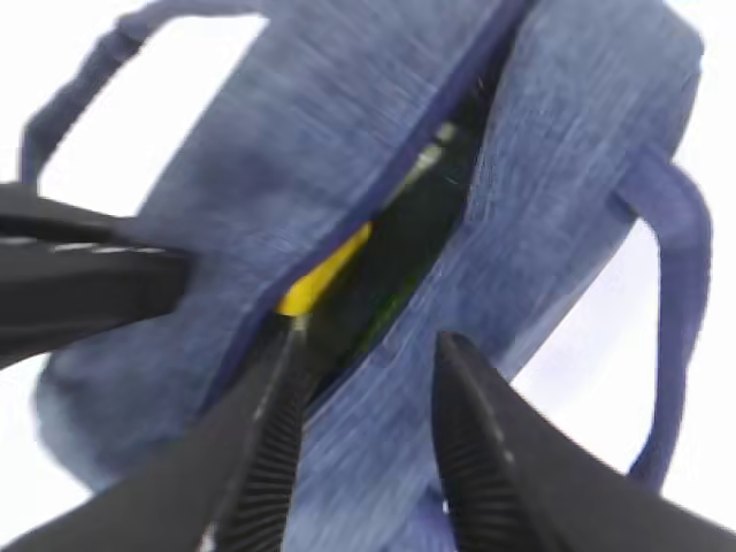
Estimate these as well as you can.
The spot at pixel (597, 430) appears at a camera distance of 12.6in.
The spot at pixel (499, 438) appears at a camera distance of 3.1in.
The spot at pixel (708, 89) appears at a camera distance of 12.2in.
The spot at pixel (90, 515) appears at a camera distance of 2.4in.
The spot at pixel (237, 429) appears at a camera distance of 3.2in.
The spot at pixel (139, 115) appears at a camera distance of 13.3in.
